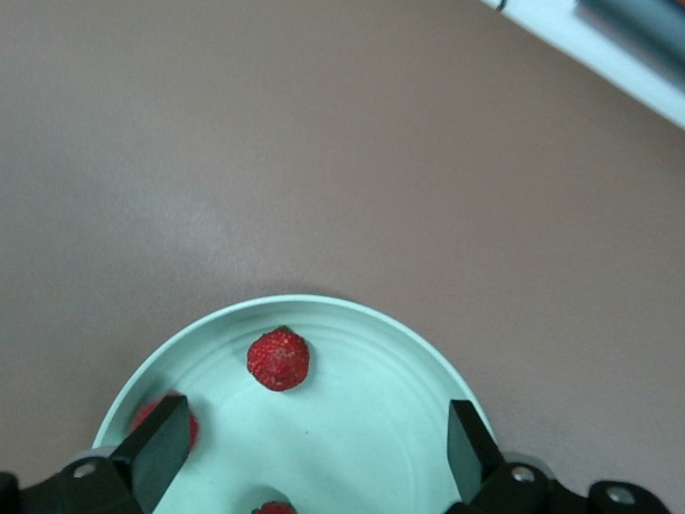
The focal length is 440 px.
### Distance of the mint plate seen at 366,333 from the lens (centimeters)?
Its depth is about 23.0 centimeters.

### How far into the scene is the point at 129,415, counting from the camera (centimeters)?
Approximately 21.5 centimeters.

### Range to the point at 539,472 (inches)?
Roughly 4.1 inches from the viewpoint.

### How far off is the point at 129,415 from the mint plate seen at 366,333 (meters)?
Approximately 0.123 meters.

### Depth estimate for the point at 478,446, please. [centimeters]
Approximately 11.9 centimeters.

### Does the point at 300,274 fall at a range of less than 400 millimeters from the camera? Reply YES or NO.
YES

